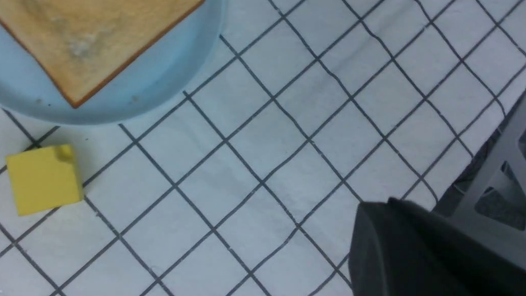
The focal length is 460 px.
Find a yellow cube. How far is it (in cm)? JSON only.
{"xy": [43, 180], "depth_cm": 26.3}
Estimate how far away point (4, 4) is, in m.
0.284
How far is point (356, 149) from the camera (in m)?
0.342
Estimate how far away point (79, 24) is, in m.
0.292
